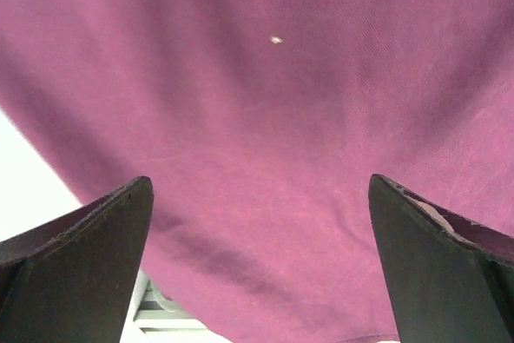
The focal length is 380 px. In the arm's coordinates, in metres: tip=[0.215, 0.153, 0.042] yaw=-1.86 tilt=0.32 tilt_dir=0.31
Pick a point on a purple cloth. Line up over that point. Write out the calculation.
Purple cloth: pixel (435, 77)
Going straight down, the gripper lands at: (272, 134)
Offset right in the image ≈ 0.065 m
Offset up in the image ≈ 0.034 m
Image right, in the arm's axes = (cos(yaw), sin(yaw)) = (cos(-1.86), sin(-1.86)) = (-0.285, -0.958)
Image up, in the arm's axes = (-sin(yaw), cos(yaw)) = (0.958, -0.285)
Move = offset right × image right + offset up × image up = 0.065 × (-0.285, -0.958) + 0.034 × (0.958, -0.285) = (0.014, -0.072) m
Target = tip + move = (0.215, 0.153) + (0.014, -0.072) = (0.229, 0.081) m
Distance to move = √(0.014² + (-0.072)²) = 0.073 m
Lined up before the move (within 0.02 m)? 0.073 ≥ 0.02, so no
